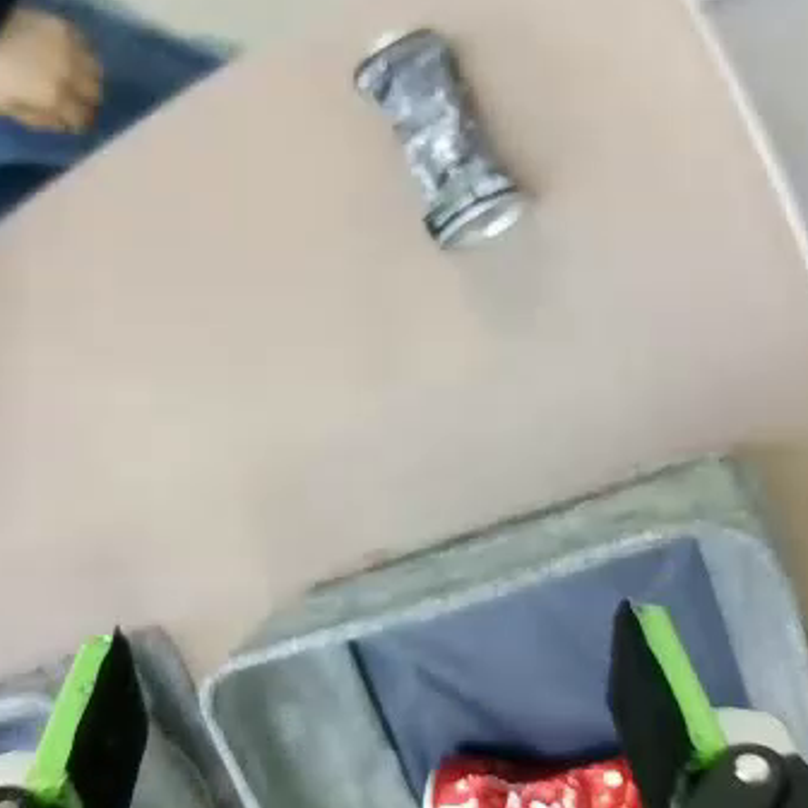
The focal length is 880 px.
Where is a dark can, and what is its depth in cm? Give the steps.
Location: (441, 140)
Endpoints: (405, 155), (483, 116)
Size in the image = sqrt((483 - 405)**2 + (155 - 116)**2) = 87 px
Physical size ~ 4.3 cm
Depth = focal length * physical size / size in the image = 880 * 4.3 / 87 = 43.5 cm
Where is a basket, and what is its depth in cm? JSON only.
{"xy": [513, 580], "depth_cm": 34.8}
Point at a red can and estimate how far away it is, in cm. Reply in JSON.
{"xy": [542, 801], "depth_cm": 41.4}
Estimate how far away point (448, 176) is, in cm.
40.6
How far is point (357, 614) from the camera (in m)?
0.398
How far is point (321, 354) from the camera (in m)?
0.491
